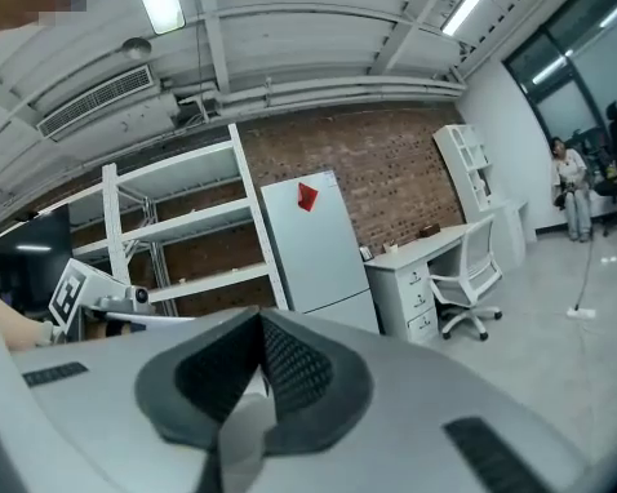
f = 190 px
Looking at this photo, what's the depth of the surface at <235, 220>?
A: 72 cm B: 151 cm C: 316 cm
B
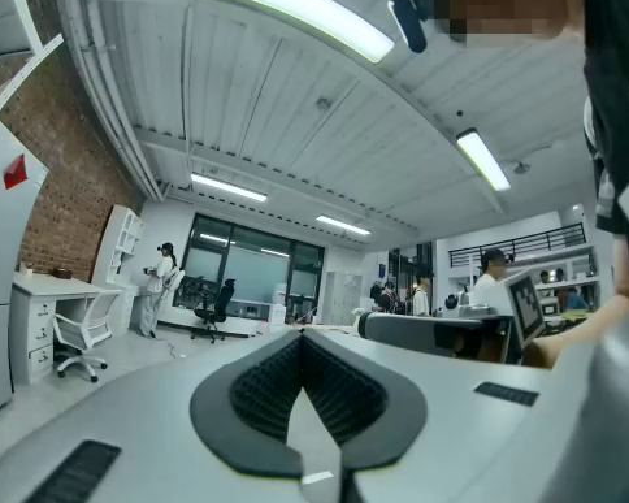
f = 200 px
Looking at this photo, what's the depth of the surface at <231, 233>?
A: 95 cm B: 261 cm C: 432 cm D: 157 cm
C
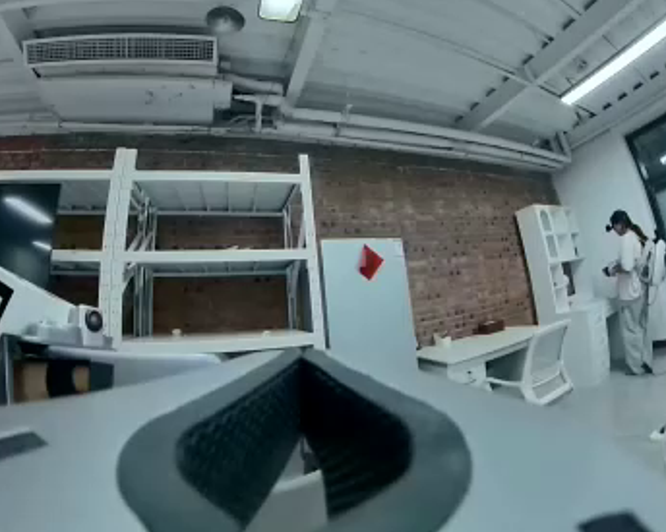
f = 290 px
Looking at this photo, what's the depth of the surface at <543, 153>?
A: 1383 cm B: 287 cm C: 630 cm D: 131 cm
B
